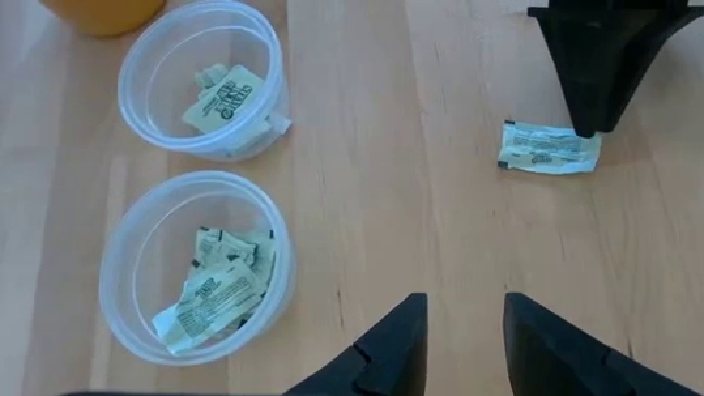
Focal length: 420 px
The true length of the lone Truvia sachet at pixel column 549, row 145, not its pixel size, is 62 mm.
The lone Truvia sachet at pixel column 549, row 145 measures 30 mm across.
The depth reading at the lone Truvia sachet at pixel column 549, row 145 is 269 mm.
